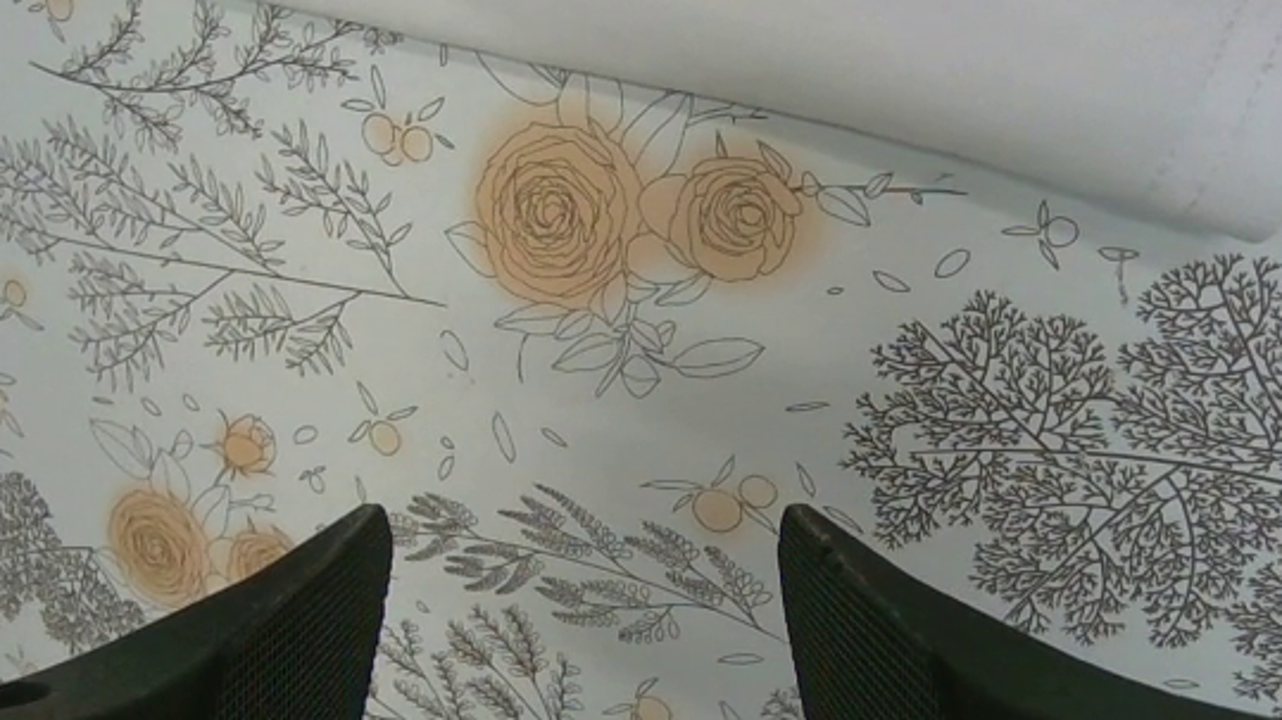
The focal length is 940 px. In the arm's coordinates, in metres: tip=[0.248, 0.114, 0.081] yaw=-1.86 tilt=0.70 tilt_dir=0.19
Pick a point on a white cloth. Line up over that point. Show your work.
White cloth: at (1147, 60)
Spot straight below the gripper: (697, 413)
Error right in the image: about 0.079 m
Error up in the image: about 0.074 m
Image right, in the arm's axes = (cos(yaw), sin(yaw)) = (cos(-1.86), sin(-1.86)) = (-0.285, -0.958)
Image up, in the arm's axes = (-sin(yaw), cos(yaw)) = (0.958, -0.285)
Move = error right * image right + error up * image up = 0.079 * (-0.285, -0.958) + 0.074 * (0.958, -0.285) = (0.048, -0.097) m
Target = tip + move = (0.248, 0.114) + (0.048, -0.097) = (0.296, 0.017) m
Length of the move = sqrt(0.048^2 + (-0.097)^2) = 0.108 m
Lined up before the move (within 0.02 m)? 0.108 >= 0.02, so no
